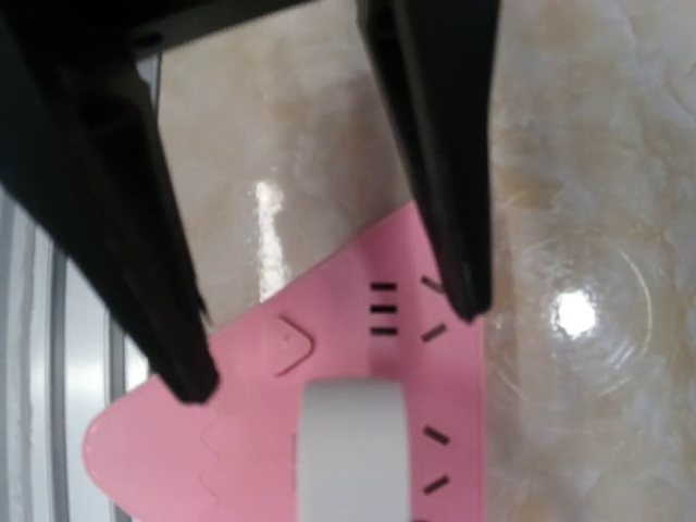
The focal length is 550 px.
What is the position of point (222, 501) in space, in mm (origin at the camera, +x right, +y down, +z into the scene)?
(-33, 66, 142)

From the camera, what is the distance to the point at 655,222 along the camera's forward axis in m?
0.175

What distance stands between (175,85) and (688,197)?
205 millimetres

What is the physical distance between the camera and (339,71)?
21.0 cm

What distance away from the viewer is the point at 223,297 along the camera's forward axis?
0.656ft

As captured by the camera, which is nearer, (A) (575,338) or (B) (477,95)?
(B) (477,95)

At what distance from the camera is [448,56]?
7.4 cm

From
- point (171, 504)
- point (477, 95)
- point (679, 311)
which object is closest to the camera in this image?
point (477, 95)

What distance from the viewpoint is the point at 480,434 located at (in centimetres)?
14.7

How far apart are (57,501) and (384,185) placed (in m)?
0.178

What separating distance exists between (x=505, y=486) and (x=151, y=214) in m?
0.137

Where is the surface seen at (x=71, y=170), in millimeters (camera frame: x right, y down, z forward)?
(-38, -13, 73)

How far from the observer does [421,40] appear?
0.072 meters

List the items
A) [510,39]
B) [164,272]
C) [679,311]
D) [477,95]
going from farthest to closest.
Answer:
[510,39] → [679,311] → [164,272] → [477,95]

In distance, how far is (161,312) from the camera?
0.289ft

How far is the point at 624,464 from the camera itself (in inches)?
6.37

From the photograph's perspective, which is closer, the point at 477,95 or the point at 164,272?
the point at 477,95

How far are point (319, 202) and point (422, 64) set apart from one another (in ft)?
0.420

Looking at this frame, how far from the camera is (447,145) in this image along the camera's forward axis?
0.259 ft

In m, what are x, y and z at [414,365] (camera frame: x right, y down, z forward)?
(0.020, 0.029, 0.150)

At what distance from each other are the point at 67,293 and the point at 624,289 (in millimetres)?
211

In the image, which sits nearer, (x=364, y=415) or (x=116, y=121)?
(x=364, y=415)
